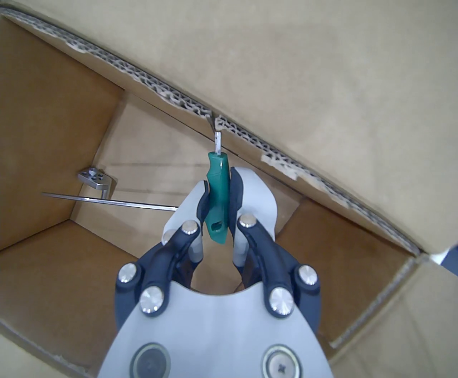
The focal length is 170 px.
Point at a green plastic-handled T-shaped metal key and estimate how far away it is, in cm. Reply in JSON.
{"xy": [218, 193], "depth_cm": 11.9}
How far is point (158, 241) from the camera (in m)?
0.263
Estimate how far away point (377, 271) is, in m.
0.112
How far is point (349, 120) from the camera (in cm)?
7.0
